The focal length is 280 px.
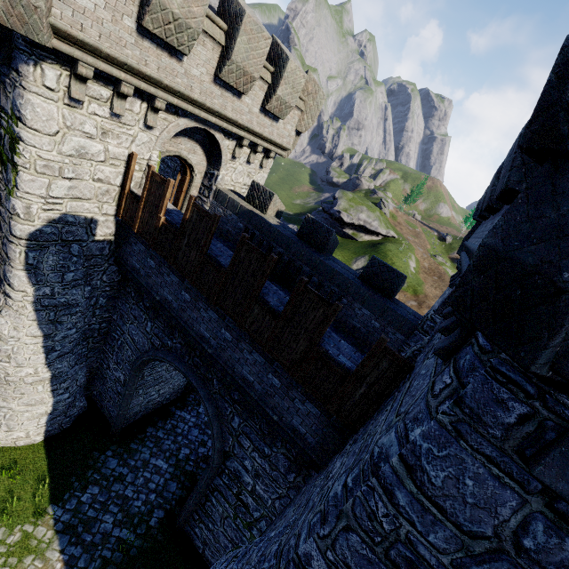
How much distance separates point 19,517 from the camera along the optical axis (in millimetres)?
9852

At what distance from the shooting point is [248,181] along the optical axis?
45.5ft

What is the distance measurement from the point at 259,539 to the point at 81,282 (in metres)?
9.64

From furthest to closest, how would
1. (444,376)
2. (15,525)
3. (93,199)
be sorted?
1. (15,525)
2. (93,199)
3. (444,376)

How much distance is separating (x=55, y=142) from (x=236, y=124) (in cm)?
586

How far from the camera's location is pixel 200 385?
9570 millimetres

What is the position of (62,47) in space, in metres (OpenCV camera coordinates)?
(-4.82, -5.14, 6.18)

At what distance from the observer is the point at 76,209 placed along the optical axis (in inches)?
343

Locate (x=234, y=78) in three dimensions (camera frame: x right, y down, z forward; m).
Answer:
(-1.62, -6.64, 9.18)

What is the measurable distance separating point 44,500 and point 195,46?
16.2 meters

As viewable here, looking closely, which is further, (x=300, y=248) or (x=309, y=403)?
(x=300, y=248)

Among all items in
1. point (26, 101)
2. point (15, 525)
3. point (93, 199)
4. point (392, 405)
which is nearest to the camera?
point (392, 405)

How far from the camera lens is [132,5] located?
6578 millimetres

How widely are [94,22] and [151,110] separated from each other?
92.6 inches

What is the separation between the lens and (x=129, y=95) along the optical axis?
7715mm

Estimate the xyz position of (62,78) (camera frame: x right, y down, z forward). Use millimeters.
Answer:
(-5284, -4903, 6777)

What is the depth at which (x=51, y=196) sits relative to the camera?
800 centimetres

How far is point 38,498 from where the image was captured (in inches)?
409

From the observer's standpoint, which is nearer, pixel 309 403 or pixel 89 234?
pixel 309 403

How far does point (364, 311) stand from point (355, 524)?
6699mm

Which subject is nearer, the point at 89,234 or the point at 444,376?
the point at 444,376

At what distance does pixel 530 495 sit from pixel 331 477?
132 inches

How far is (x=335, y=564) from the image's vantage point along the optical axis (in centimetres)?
376
